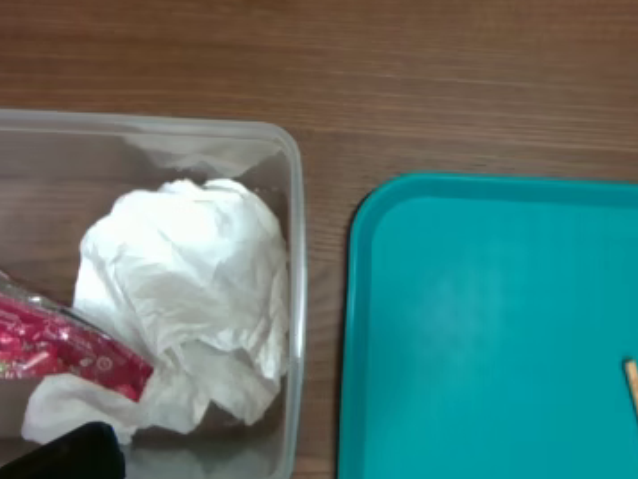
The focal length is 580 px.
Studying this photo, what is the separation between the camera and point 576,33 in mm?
409

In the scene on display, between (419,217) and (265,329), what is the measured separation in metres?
0.12

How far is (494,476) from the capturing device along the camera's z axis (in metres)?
0.36

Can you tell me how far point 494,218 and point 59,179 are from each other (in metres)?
0.28

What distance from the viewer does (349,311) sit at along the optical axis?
1.211 feet

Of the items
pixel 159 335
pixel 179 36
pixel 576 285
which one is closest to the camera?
pixel 159 335

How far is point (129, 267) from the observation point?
0.36 m

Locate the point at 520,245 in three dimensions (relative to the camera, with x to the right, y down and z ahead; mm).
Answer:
(139, 4, 383)

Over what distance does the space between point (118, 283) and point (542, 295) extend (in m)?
0.27

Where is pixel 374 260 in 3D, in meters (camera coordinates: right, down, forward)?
(0.038, 0.014, 0.382)

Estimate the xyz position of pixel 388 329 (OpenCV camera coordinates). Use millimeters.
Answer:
(46, 59, 376)

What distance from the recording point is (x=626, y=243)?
382 millimetres

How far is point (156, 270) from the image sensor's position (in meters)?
0.36

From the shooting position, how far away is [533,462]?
361 mm

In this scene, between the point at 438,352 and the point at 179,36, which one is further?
the point at 179,36

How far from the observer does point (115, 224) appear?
0.37m

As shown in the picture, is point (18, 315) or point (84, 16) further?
point (84, 16)

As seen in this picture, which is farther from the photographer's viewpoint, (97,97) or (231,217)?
(97,97)

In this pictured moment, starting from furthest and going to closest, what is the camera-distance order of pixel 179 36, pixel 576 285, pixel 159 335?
1. pixel 179 36
2. pixel 576 285
3. pixel 159 335

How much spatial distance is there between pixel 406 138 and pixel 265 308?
150 millimetres

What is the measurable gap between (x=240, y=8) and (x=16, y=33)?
0.14m

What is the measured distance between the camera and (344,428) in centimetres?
36.0

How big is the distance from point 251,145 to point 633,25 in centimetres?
31.0
